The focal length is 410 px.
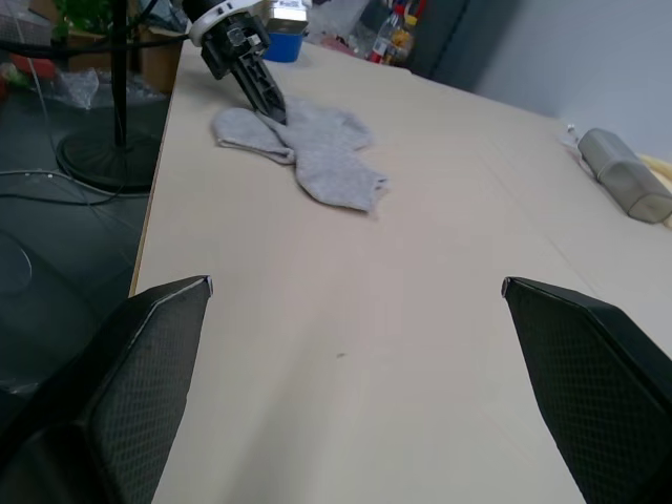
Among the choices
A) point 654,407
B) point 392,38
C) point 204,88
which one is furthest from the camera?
point 392,38

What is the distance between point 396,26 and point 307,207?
3.395 ft

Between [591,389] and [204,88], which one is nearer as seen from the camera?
[591,389]

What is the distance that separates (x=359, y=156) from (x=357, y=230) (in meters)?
0.129

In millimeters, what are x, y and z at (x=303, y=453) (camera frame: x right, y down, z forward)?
(-14, 90, 181)

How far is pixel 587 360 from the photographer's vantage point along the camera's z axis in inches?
2.73

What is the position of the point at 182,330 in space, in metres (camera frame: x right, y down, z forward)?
(-0.031, 0.016, 0.084)

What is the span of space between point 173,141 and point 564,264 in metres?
0.376

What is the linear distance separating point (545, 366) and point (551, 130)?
83.4cm

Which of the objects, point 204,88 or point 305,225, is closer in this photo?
point 305,225

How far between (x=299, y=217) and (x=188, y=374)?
234mm

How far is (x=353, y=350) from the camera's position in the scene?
0.759 ft

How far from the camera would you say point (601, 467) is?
0.064 meters

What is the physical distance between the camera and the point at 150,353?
6.8cm

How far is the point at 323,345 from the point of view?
0.228 m

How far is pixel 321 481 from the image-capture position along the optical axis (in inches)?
6.85

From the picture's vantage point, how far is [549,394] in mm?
79

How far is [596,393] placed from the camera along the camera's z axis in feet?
0.218

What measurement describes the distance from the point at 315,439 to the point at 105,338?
145 millimetres

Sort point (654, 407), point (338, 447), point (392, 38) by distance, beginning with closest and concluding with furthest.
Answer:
point (654, 407), point (338, 447), point (392, 38)

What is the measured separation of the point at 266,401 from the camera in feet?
0.637

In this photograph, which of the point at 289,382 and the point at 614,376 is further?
the point at 289,382

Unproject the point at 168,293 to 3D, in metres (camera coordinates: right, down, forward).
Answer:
(-0.033, 0.009, 0.080)
